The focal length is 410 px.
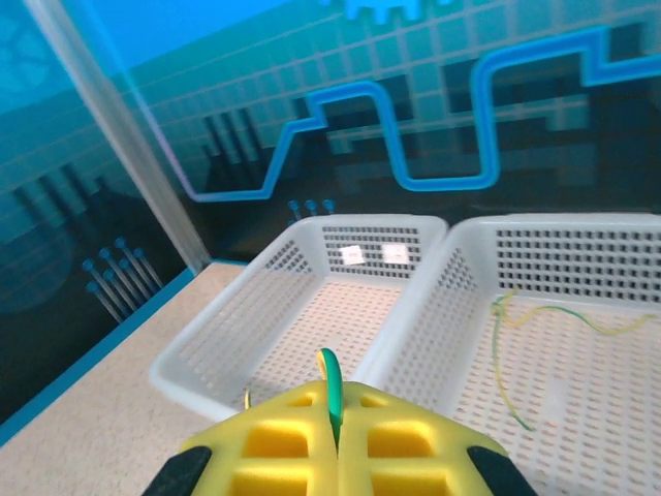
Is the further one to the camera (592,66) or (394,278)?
(394,278)

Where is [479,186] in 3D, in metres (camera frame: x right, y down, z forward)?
(0.180, -0.080, 0.491)

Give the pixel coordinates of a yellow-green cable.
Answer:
(331, 374)

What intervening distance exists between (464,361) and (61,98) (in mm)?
783

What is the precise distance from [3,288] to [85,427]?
0.906ft

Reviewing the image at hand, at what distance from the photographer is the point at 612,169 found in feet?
1.33

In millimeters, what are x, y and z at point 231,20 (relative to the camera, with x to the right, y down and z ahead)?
(-134, -310, 535)

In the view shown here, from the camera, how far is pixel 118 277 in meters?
0.80

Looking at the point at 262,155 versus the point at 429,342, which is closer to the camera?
the point at 429,342

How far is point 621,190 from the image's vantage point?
16.20 inches

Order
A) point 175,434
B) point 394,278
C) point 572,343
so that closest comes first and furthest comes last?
point 572,343 < point 175,434 < point 394,278

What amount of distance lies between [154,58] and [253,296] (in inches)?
16.66

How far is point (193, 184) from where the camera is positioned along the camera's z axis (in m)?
0.80

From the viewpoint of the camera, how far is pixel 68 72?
0.71 meters

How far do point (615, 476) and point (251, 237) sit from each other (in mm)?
653

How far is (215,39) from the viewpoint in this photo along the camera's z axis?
22.38 inches

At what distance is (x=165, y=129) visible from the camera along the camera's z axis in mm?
745

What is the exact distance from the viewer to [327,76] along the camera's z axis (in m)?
0.51
